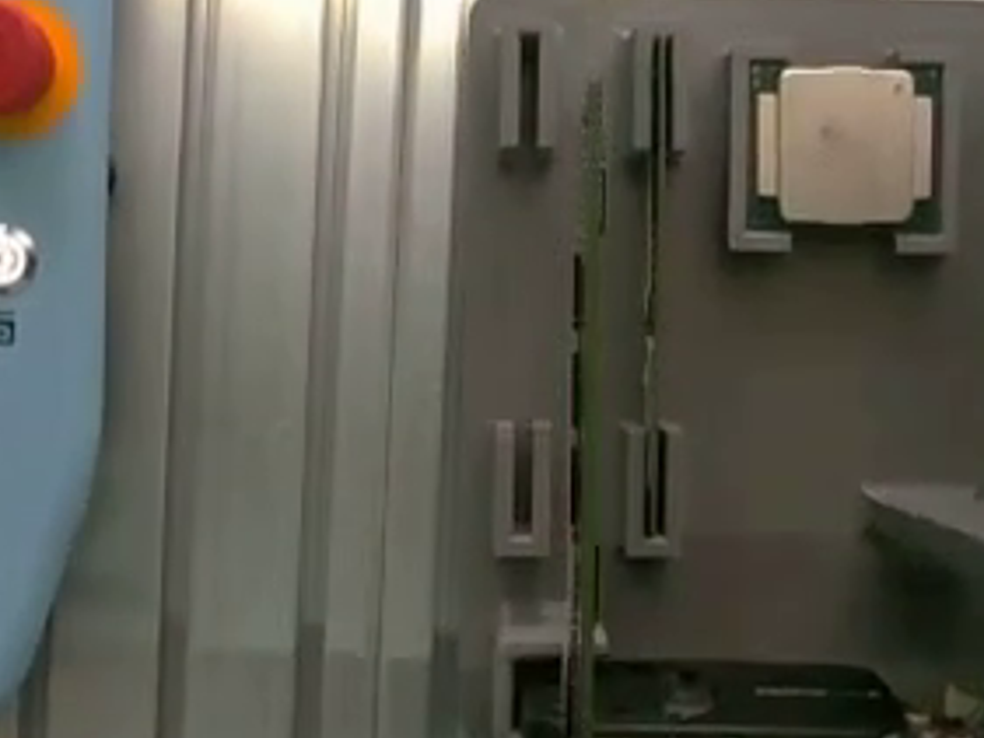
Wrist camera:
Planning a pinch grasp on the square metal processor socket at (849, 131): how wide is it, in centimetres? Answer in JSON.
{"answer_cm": 4.4}
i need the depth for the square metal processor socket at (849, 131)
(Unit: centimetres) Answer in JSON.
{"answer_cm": 38.3}
